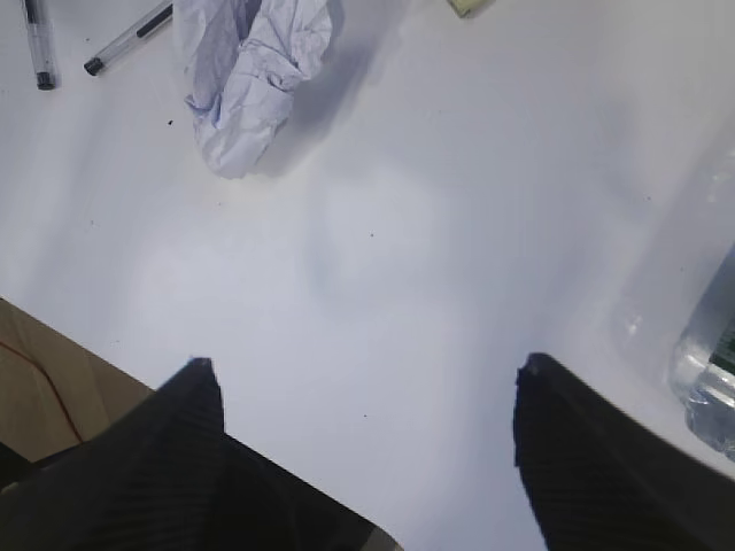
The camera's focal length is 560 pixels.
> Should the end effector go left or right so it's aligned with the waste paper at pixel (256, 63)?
Left
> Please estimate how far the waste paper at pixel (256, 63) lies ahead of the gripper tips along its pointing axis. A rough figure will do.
18cm
